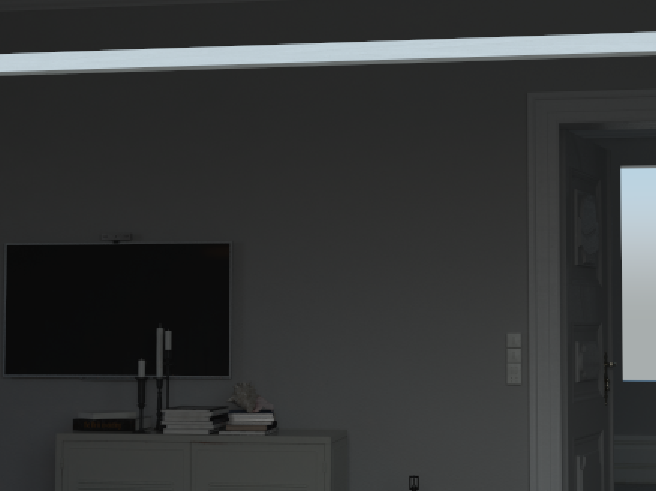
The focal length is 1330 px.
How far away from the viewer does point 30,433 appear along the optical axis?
19.9 feet

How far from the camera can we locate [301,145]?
591 cm

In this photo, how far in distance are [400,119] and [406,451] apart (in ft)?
4.76

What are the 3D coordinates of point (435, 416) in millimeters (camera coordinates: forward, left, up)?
(5723, -463, -741)

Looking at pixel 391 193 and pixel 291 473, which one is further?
pixel 391 193

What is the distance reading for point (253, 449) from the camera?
5.34 metres

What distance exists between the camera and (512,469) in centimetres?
565

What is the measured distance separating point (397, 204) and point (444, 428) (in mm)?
996

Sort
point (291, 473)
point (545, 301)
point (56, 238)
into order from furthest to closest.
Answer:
point (56, 238)
point (545, 301)
point (291, 473)

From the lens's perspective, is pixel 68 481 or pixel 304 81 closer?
pixel 68 481

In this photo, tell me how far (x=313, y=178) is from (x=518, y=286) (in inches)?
40.2

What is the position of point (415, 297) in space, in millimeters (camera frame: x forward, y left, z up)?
(5772, -382, -225)

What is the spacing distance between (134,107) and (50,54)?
15.8 ft

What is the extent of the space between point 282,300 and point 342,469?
820 millimetres

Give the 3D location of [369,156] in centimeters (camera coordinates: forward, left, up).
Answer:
(585, -18, 39)

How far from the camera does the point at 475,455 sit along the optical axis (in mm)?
5679

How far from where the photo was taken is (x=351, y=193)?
5850 mm

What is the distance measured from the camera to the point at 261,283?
590 cm

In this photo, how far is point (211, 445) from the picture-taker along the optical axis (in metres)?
5.37

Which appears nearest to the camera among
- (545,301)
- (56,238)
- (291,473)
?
(291,473)

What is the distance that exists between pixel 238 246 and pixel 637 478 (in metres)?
5.23

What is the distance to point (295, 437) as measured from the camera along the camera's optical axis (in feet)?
17.4

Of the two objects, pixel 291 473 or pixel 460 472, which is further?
pixel 460 472
